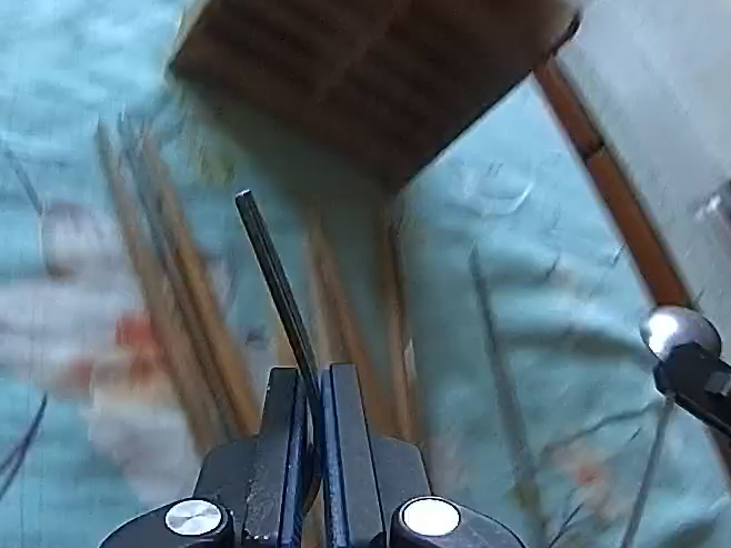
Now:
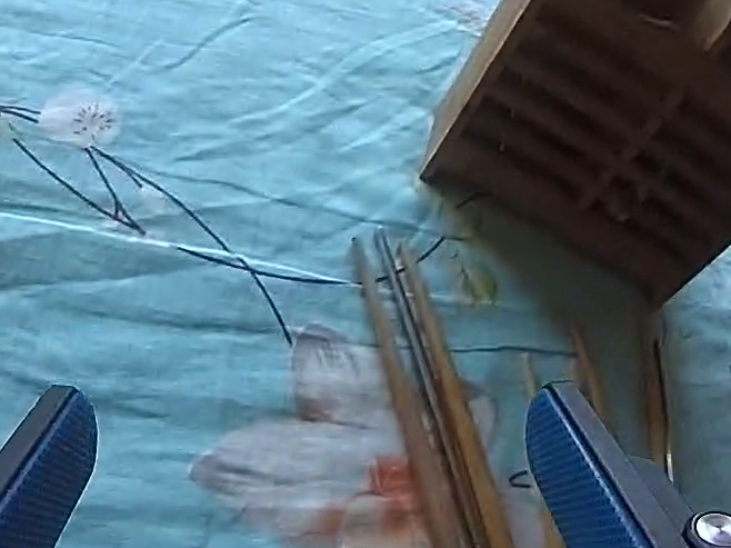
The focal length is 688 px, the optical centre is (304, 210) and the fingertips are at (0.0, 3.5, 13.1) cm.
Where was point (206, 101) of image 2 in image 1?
out of view
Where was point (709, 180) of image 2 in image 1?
[440, 79]
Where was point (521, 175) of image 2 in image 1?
[260, 69]
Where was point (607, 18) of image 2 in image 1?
out of view
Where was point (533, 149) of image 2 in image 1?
[272, 46]
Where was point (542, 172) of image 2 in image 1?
[280, 68]
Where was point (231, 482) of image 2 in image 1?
out of view
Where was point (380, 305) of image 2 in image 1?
[123, 180]
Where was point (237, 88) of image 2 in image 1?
out of view
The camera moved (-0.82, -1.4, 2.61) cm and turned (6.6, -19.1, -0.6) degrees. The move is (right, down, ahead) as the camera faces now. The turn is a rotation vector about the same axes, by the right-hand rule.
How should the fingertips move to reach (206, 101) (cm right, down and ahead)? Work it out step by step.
In image 1: out of view, so can't triangulate
Estimated depth ≈ 26.7 cm
Right of the camera = (x - centre x) × depth / focal length = (206 - 304) × 26.7 / 688 = -3.8 cm
Down from the camera = (y - centre y) × depth / focal length = (101 - 210) × 26.7 / 688 = -4.2 cm
Offset = (right, down, depth) - fingertips = (-3.8, -4.2, 26.7) - (0.0, 3.5, 13.1) = (-3.8, -7.7, 13.6) cm
Between the fingers? no
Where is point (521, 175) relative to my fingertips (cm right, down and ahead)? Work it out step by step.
In image 1: (260, 69)
Lens distortion: too large to triangulate
Estimated depth ≈ 27.7 cm
Right of the camera ≈ 9.1 cm
Down from the camera ≈ -1.5 cm
Offset = (right, down, depth) - fingertips = (9.1, -1.5, 27.7) - (0.0, 3.5, 13.1) = (9.1, -5.0, 14.6) cm
Between the fingers? no
